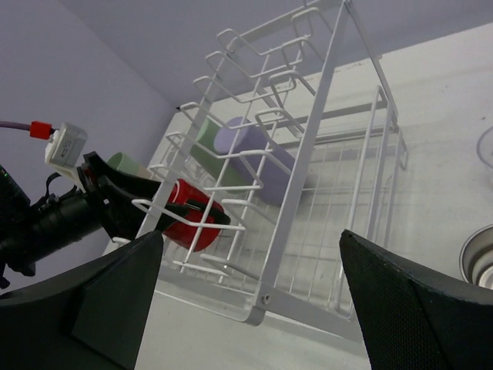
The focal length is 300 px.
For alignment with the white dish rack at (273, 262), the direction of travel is right.
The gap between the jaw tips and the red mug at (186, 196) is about 28.2 cm.
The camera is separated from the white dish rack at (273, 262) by 18.2 cm.
